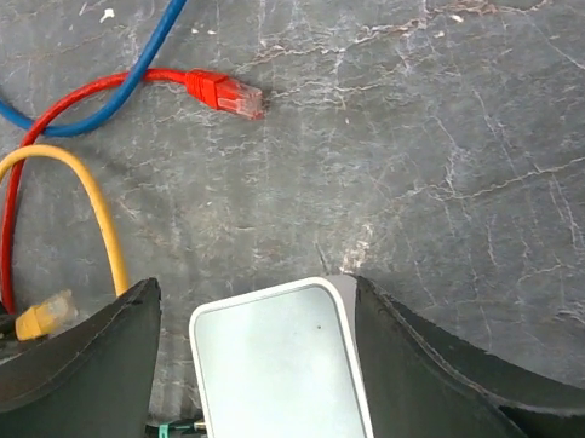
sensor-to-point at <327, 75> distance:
8.2 inches
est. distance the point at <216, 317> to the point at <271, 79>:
4.0 inches
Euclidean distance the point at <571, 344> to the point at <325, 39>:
5.4 inches
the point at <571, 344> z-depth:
6.4 inches
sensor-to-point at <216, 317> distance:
7.9 inches
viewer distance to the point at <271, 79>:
8.7 inches
